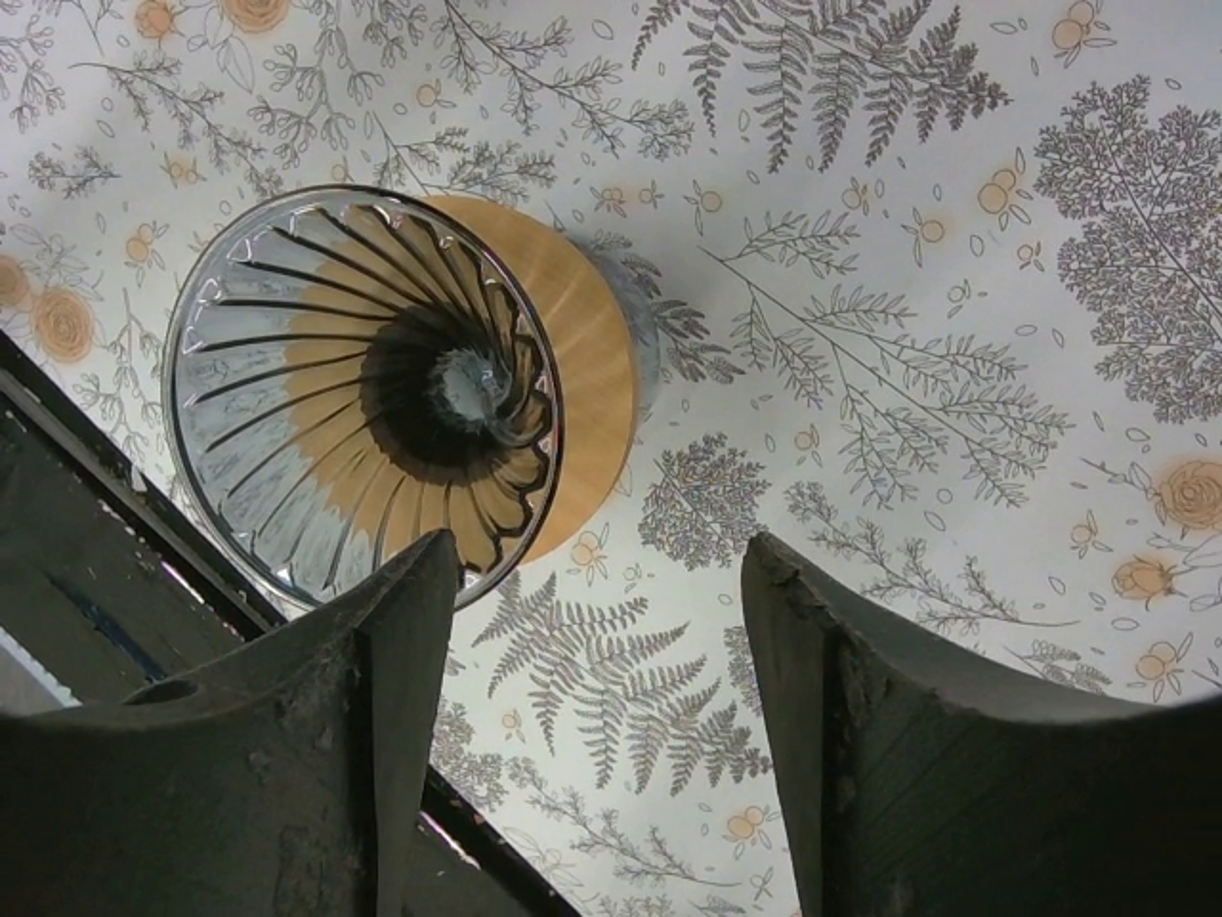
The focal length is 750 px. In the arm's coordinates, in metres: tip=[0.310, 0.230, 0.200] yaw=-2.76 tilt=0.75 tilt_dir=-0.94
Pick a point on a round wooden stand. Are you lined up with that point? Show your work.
Round wooden stand: pixel (579, 310)
Spot straight below the gripper: (692, 433)
Error right in the picture ≈ -0.023 m
Error up in the picture ≈ 0.050 m
Picture right, in the arm's axes = (cos(yaw), sin(yaw)) = (cos(-2.76), sin(-2.76)) = (-0.928, -0.372)
Picture up, in the arm's axes = (-sin(yaw), cos(yaw)) = (0.372, -0.928)
Move = error right × picture right + error up × picture up = -0.023 × (-0.928, -0.372) + 0.050 × (0.372, -0.928) = (0.040, -0.038) m
Goal = tip + move = (0.310, 0.230) + (0.040, -0.038) = (0.350, 0.192) m
Length of the move = √(0.040² + (-0.038)²) = 0.055 m
Lined up (within 0.02 m)? 0.055 ≥ 0.02, so no
